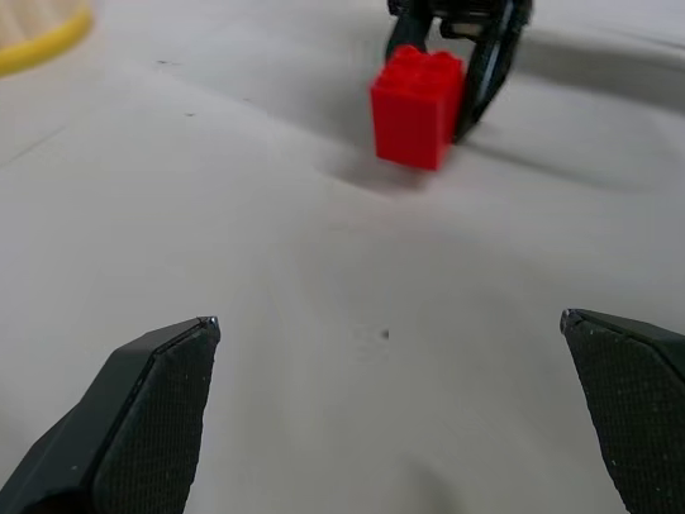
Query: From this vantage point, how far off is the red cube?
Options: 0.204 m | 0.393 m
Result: 0.204 m
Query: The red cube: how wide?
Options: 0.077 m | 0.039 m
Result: 0.039 m
